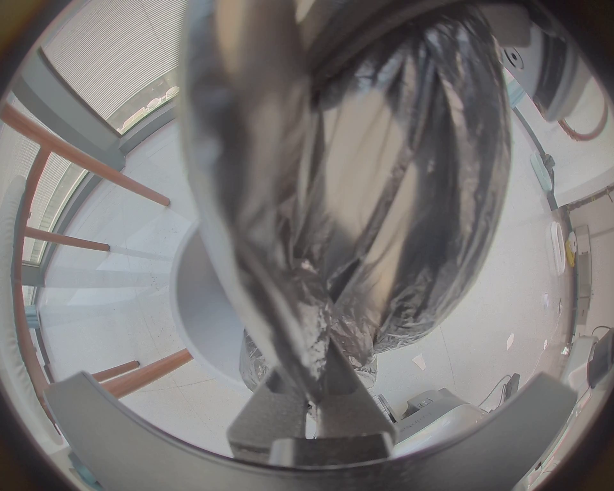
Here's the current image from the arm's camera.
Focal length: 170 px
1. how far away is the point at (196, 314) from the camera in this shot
Roughly 175 millimeters.
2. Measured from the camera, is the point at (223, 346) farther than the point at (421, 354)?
No.
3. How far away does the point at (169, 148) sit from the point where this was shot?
Roughly 438 millimeters.
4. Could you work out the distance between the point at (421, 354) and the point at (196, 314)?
Roughly 570 millimeters.
